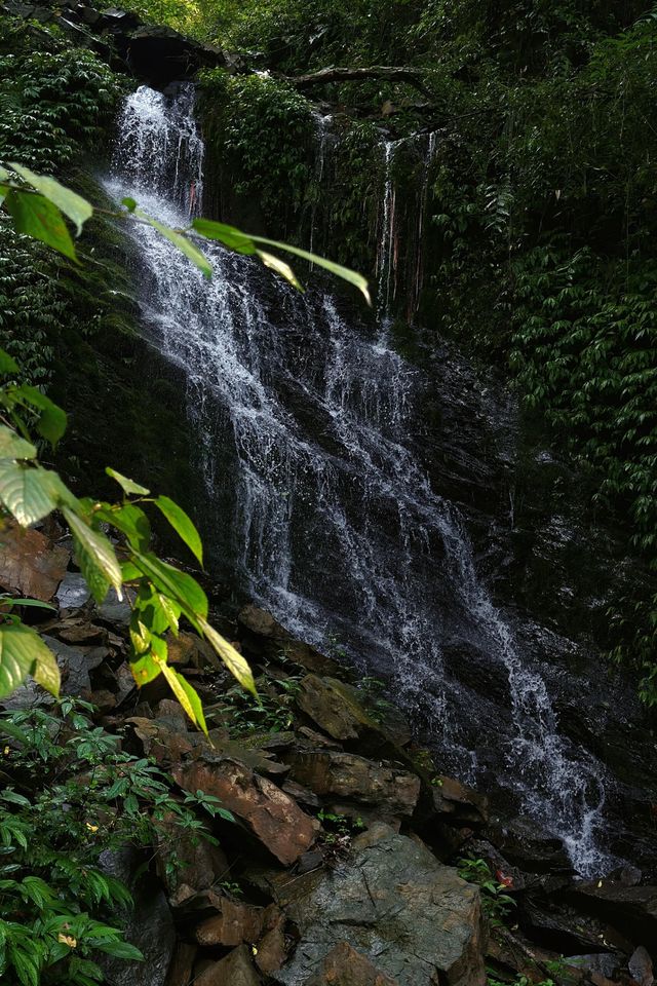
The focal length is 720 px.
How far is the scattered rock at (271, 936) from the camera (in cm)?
324.2
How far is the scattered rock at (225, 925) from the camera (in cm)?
315.0
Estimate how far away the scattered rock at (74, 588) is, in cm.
538.3
